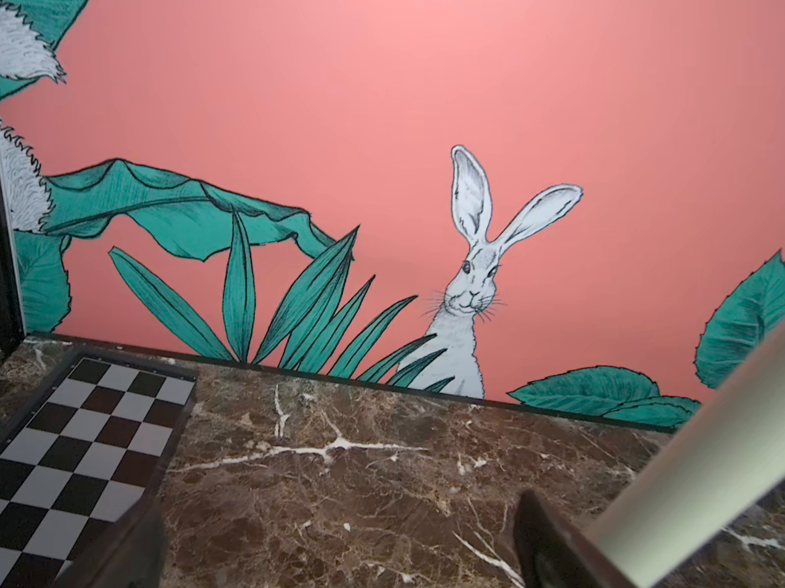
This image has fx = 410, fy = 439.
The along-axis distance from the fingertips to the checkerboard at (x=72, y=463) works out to 16.0 centimetres.
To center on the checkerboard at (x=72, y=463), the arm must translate left.
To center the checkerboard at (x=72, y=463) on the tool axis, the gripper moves 20.2 centimetres to the left and 16.9 centimetres down.
